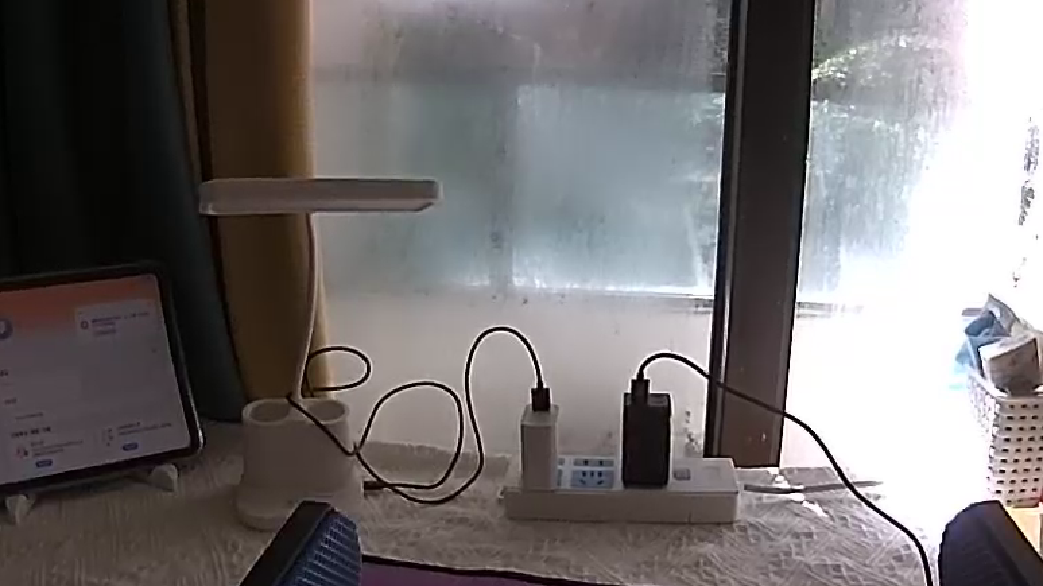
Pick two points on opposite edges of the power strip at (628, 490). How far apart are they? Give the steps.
Actual size ≈ 18.9 cm
Edge pixels: (501, 490), (739, 490)
Size in pixels = 739 - 501 = 238 px
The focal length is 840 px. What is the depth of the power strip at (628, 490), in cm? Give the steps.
Depth = focal length * actual size / size in pixels = 840 * 18.9 / 238 = 66.7 cm
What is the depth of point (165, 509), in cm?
57.1
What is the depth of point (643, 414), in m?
0.641
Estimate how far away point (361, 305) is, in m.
0.840
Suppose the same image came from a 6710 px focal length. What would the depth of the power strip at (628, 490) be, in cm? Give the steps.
Depth = focal length * actual size / size in pixels = 6710 * 18.9 / 238 = 532.9 cm
